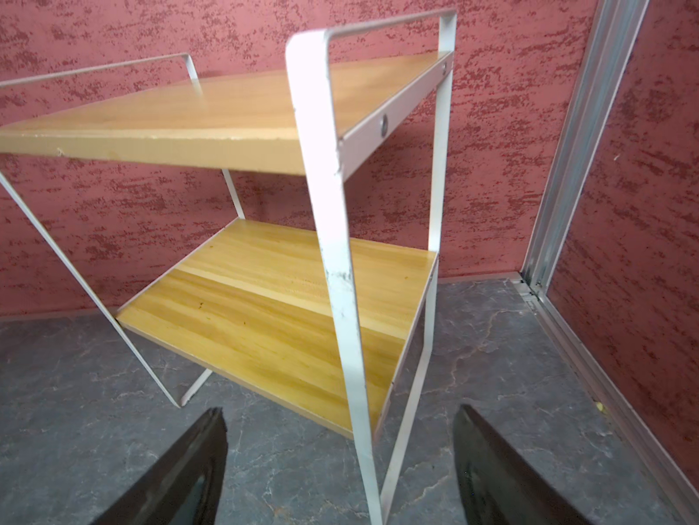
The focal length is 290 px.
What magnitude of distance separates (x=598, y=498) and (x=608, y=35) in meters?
0.457

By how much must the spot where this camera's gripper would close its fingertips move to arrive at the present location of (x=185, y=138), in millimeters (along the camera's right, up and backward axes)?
(-61, 95, -16)

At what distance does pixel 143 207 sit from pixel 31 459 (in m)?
0.340

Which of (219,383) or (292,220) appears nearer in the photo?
(219,383)

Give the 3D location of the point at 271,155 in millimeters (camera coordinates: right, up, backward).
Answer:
(-27, 34, -100)

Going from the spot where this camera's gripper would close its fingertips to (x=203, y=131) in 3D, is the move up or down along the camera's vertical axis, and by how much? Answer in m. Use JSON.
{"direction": "up", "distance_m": 0.097}

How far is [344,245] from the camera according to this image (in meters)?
0.106

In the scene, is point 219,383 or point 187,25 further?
point 219,383

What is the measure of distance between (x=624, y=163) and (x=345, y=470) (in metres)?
0.469

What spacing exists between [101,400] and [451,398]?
48.4cm

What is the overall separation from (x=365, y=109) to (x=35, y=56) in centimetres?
49.9

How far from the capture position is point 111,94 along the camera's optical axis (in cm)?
37.1

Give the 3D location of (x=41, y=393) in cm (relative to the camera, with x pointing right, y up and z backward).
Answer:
(-46.6, -18.3, -42.4)

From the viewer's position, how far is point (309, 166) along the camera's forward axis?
9.3 centimetres

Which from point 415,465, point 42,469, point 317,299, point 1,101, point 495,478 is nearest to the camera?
point 495,478

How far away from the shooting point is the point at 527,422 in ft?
1.128

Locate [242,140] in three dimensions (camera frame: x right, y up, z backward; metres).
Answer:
(-0.038, 0.040, -0.101)

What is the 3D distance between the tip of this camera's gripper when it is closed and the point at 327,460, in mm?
281

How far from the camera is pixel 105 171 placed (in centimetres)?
43.0

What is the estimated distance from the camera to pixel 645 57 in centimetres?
33.4

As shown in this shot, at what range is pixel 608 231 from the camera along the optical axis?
405mm

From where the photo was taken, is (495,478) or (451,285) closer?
(495,478)

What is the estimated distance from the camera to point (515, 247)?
539 mm

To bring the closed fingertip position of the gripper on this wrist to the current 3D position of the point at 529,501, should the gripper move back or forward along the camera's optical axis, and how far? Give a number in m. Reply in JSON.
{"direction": "back", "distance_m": 0.041}

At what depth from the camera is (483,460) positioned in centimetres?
7.7

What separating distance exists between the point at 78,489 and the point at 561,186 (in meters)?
0.717

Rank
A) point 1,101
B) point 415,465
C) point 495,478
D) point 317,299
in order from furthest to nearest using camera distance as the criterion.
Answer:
point 1,101 → point 415,465 → point 317,299 → point 495,478
